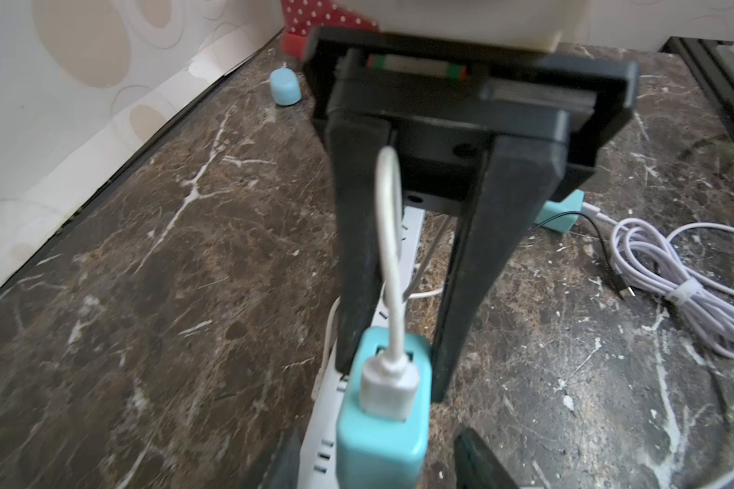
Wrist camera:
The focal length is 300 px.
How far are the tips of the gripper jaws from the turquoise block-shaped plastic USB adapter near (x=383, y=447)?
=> 17 mm
